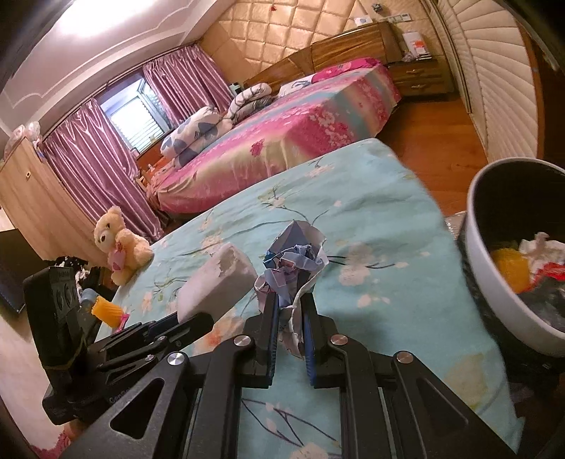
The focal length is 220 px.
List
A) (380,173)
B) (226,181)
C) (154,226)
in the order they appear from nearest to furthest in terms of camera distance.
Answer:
1. (380,173)
2. (226,181)
3. (154,226)

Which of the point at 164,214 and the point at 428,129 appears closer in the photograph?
the point at 428,129

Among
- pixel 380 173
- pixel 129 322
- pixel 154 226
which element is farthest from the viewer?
pixel 154 226

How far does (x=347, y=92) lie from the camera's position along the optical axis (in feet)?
2.83

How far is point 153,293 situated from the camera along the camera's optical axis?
34.9 centimetres

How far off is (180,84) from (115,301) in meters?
2.89

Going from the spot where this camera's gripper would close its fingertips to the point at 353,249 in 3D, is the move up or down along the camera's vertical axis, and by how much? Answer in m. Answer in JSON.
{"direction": "up", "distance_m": 0.032}

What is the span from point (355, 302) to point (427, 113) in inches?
70.00

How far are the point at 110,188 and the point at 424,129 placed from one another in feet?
9.42

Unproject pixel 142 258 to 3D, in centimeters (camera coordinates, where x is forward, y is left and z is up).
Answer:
(47.2, 37.4, -3.8)

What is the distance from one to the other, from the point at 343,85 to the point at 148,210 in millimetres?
2234

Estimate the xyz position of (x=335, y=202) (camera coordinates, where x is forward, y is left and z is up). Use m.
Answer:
(0.256, -0.057, 0.050)

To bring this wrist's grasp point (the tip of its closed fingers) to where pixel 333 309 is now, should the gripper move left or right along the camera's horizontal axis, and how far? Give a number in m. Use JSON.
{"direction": "right", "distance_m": 0.035}

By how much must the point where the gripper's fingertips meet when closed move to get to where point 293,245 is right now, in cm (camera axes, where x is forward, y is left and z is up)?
(1.0, -0.3, 3.6)

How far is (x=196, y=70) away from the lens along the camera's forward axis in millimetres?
2125

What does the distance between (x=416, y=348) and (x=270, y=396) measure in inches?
4.35

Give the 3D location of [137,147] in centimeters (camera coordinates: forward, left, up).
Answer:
(205.7, 187.8, 121.3)

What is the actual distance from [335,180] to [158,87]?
116.00 inches

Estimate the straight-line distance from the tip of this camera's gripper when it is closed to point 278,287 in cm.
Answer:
1.6

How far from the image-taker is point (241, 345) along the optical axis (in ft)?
0.25

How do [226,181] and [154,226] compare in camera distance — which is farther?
[154,226]

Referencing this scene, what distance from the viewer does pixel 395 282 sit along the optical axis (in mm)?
153

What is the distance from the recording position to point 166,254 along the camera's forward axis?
1.423 ft

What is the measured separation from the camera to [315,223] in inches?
9.88

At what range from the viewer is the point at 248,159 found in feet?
2.34

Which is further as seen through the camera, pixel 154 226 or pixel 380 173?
pixel 154 226

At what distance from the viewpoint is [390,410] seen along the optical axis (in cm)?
5.3
